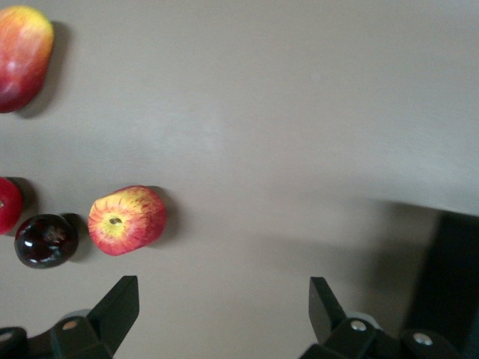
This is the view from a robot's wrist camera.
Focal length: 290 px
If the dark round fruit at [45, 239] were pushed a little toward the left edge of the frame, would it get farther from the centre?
yes

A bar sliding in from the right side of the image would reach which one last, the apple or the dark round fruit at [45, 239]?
the dark round fruit

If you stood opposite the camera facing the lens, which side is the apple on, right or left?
right

